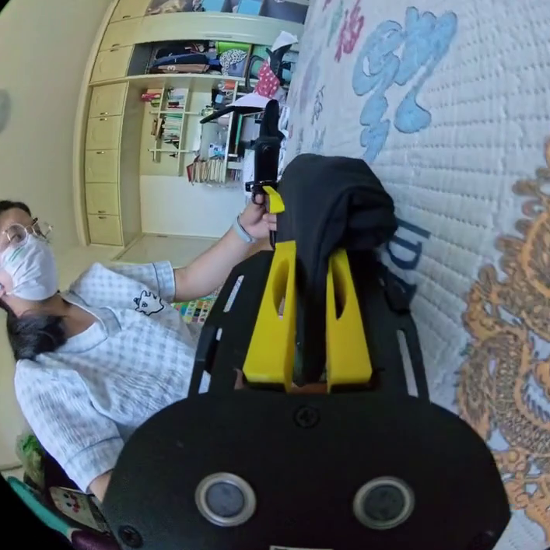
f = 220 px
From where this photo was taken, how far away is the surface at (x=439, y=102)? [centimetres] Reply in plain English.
Relative to the camera, the surface at (x=439, y=102) sits at a depth of 7.8 cm.
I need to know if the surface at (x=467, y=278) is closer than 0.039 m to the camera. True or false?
false
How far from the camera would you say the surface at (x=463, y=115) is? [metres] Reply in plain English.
From the lens, the surface at (x=463, y=115) is about 0.065 m away.
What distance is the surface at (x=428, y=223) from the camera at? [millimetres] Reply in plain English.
Along the camera's viewing axis, the surface at (x=428, y=223) is 106 mm out.
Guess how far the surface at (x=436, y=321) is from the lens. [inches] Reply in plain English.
Measured from the camera, the surface at (x=436, y=321) is 4.0 in away.
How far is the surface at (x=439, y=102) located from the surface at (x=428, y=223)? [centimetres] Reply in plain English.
The 3D distance between the surface at (x=439, y=102) and the surface at (x=428, y=223) comes to 7.8 cm.
